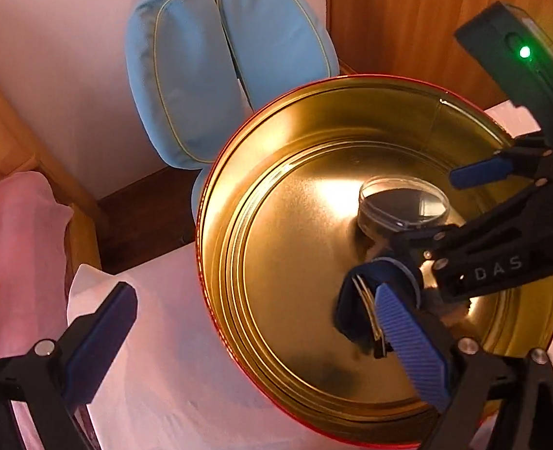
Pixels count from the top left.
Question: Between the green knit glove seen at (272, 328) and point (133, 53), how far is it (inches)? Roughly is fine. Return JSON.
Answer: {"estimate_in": null}

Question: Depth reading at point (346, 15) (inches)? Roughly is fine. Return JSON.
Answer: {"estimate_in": 30}

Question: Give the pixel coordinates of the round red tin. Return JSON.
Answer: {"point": [239, 185]}

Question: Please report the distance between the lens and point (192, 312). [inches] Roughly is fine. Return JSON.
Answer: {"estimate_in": 9}

